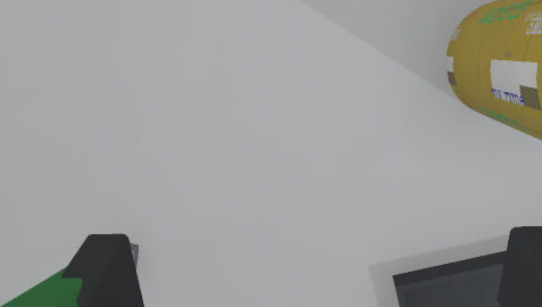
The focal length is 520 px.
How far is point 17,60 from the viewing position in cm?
27.0

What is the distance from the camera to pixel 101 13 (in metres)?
0.26

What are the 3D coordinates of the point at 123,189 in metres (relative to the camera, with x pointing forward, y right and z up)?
(0.277, -0.075, -0.019)

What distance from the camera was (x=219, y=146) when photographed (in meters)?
0.27

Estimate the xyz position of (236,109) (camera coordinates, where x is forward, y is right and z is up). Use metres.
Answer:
(0.262, -0.016, 0.021)

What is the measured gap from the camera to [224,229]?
275 millimetres

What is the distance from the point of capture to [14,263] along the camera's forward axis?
11.49 inches

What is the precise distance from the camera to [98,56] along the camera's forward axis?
0.868 feet

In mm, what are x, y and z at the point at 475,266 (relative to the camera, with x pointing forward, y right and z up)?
(253, 104, -57)

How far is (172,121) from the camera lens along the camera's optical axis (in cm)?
26.7

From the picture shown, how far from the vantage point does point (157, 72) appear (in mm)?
263

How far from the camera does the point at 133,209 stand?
0.28 m
